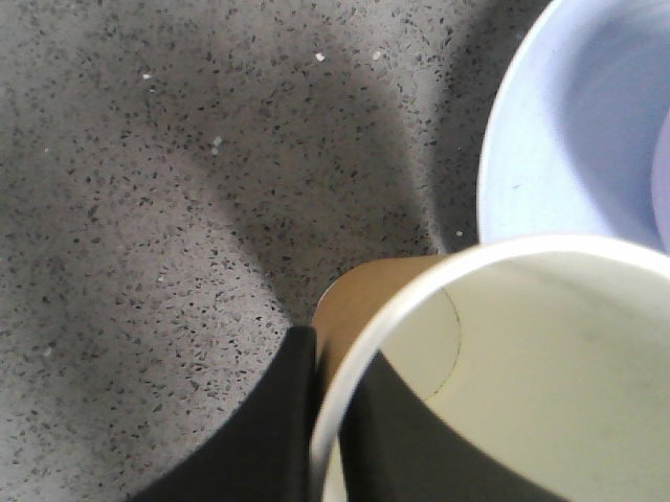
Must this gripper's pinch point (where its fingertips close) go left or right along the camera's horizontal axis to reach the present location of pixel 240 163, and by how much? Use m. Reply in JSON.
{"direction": "left", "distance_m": 0.034}

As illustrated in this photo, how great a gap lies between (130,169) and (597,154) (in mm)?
183

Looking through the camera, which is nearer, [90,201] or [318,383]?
[318,383]

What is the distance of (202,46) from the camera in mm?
207

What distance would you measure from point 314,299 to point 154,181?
7.8 centimetres

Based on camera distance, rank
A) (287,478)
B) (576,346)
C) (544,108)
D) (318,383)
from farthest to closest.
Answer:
(544,108) > (576,346) > (318,383) > (287,478)

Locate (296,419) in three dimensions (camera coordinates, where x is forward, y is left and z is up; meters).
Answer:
(0.079, 0.004, -0.029)

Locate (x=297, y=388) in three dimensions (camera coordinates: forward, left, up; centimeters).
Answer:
(8.8, 0.4, -2.7)

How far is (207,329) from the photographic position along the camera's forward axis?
0.664ft

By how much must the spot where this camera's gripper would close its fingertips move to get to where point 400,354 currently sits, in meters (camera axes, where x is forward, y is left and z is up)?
(0.087, -0.030, -0.020)

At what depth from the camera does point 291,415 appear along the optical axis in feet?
0.26

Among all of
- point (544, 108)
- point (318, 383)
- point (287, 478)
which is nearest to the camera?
point (287, 478)

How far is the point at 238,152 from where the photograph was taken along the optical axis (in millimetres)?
206

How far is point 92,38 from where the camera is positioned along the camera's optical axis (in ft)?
0.67

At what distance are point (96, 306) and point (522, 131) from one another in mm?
174

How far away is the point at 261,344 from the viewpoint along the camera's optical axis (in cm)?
20.3

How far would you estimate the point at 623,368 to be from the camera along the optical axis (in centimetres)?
11.3

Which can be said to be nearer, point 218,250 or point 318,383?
point 318,383

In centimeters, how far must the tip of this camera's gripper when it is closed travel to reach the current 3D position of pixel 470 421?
6.5

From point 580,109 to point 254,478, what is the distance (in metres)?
0.19

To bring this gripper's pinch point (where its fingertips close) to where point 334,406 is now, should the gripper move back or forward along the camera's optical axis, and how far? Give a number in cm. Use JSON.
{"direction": "back", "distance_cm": 4.0}

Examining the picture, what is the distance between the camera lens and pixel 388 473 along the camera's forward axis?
64 mm

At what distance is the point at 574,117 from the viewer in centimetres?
20.3

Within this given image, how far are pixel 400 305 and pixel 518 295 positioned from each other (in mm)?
74

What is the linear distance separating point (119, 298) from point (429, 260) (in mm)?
146

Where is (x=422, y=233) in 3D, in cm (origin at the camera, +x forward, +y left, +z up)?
(20.8, -3.9, -0.2)

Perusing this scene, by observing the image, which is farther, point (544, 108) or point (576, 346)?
point (544, 108)
